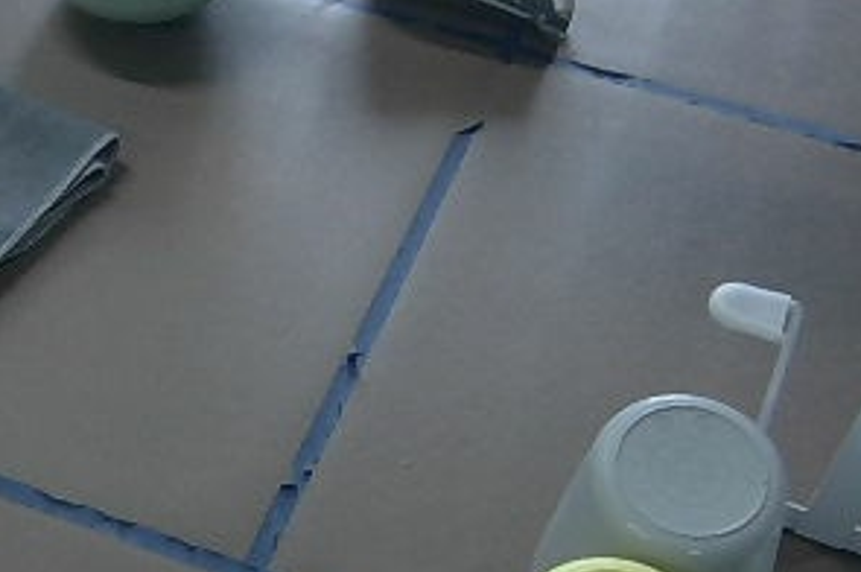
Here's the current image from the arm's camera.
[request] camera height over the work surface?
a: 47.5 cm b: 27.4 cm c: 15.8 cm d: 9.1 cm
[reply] a: 47.5 cm
